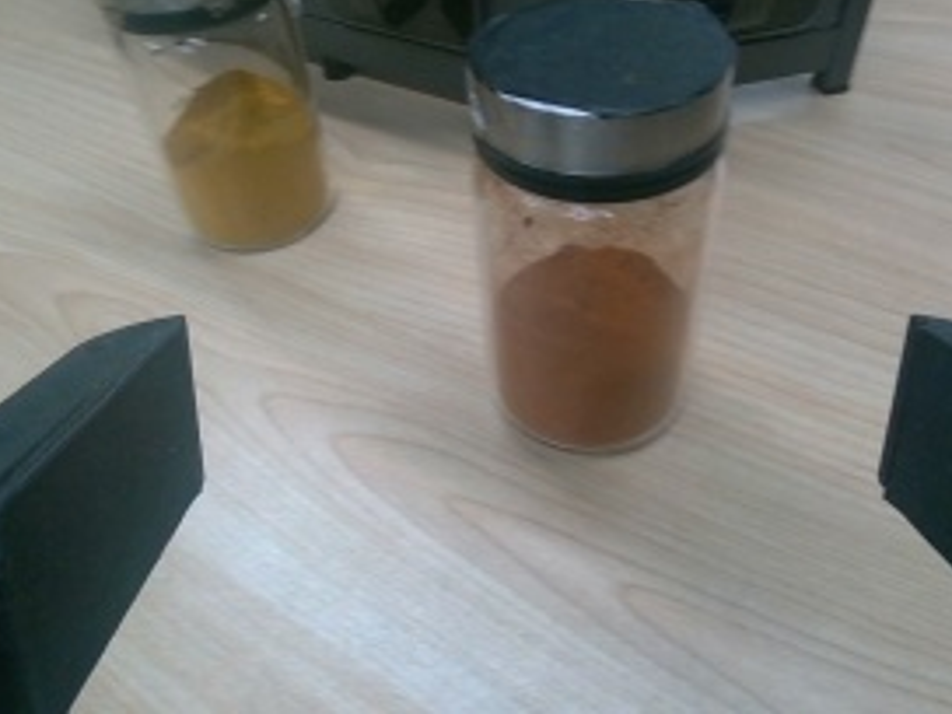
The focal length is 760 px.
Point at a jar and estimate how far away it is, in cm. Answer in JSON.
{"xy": [603, 71], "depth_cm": 14.8}
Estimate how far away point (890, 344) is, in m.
0.232
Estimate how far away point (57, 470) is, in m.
0.065
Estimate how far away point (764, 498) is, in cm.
19.7
